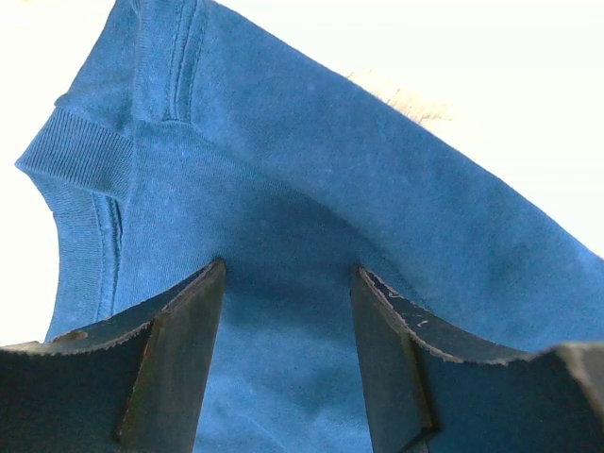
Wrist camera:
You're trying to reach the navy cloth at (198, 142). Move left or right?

Left

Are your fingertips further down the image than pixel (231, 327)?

No

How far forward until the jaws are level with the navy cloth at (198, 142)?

0.031 m

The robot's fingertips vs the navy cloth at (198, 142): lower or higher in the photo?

Lower

